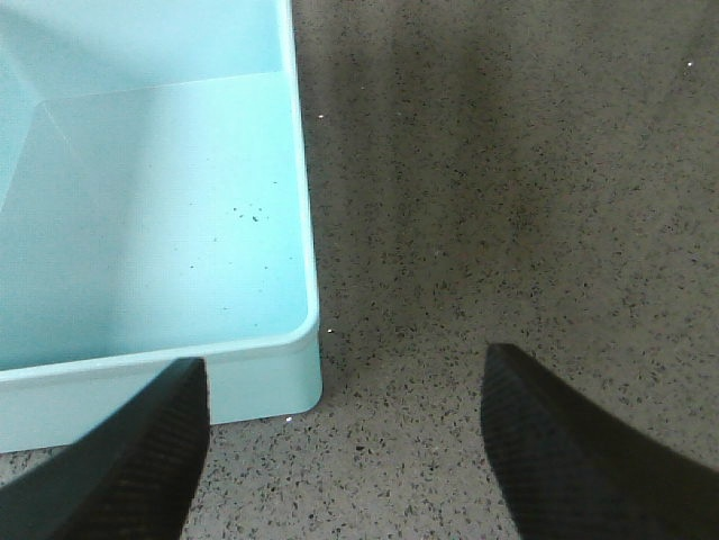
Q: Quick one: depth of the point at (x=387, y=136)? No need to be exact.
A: It's roughly 42 cm from the lens.
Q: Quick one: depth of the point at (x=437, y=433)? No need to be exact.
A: It's roughly 29 cm from the lens.
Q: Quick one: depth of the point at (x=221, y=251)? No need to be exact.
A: It's roughly 36 cm from the lens.
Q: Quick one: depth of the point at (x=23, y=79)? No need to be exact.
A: It's roughly 44 cm from the lens.
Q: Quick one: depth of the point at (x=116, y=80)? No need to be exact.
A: It's roughly 46 cm from the lens.
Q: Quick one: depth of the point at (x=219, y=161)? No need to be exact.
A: It's roughly 41 cm from the lens.
